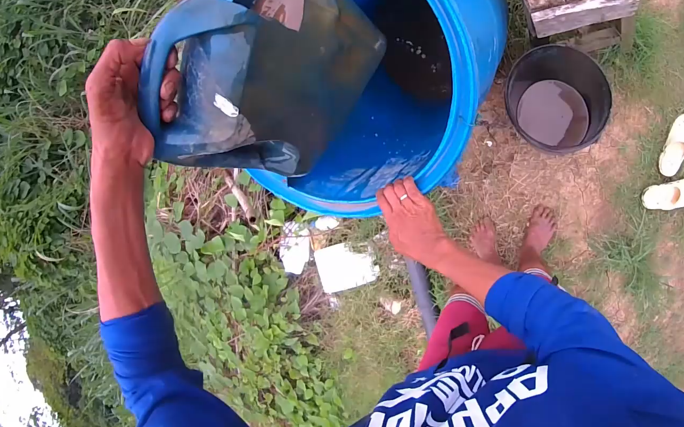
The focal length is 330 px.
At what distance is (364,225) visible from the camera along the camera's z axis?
55.20 inches

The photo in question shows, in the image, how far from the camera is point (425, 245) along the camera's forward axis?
51.3cm

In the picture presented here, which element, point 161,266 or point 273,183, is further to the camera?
point 161,266

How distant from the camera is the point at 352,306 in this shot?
146.7 centimetres

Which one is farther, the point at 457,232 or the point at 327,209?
the point at 457,232

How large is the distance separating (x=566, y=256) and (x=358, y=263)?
2.843 feet

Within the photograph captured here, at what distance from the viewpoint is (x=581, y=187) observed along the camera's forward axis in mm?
961

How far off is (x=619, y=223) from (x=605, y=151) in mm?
284

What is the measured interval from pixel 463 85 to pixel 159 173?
2.205m

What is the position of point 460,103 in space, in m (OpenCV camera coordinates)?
(0.162, -0.155, 0.417)

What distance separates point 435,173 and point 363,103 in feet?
1.985

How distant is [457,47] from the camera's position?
0.367m

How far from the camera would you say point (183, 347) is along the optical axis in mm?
2575

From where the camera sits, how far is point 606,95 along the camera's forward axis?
618mm

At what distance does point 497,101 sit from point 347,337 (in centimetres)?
124.3

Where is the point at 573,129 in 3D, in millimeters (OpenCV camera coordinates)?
(850, -317, 965)

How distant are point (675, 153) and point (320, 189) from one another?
122.0 centimetres

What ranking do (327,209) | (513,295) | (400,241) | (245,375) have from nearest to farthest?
(513,295) → (400,241) → (327,209) → (245,375)

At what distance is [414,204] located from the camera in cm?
52.5

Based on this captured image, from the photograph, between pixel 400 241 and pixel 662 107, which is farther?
pixel 662 107

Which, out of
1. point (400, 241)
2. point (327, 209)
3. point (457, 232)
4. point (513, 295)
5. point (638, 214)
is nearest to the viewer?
point (513, 295)

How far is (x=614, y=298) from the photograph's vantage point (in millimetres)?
929

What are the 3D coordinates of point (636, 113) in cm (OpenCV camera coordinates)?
(105.9, -37.2, 79.0)
